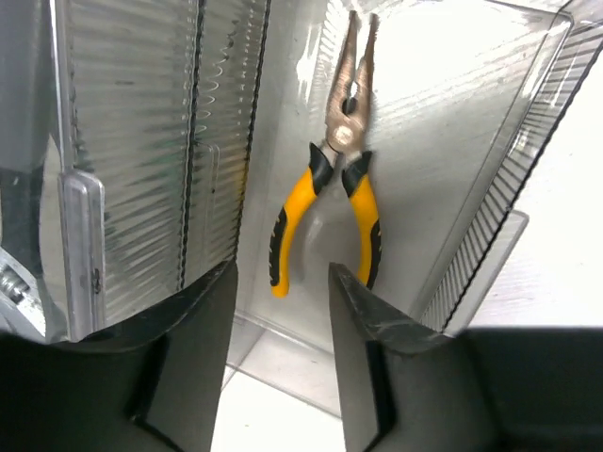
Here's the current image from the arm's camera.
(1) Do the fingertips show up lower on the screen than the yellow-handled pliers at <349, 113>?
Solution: Yes.
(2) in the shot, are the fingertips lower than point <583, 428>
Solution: No.
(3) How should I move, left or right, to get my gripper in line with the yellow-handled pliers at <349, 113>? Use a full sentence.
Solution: Relative to the end effector, the yellow-handled pliers at <349, 113> falls on the right.
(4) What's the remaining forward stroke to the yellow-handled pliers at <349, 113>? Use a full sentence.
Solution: The remaining forward travel before the fingers are even with the yellow-handled pliers at <349, 113> is 9.4 centimeters.
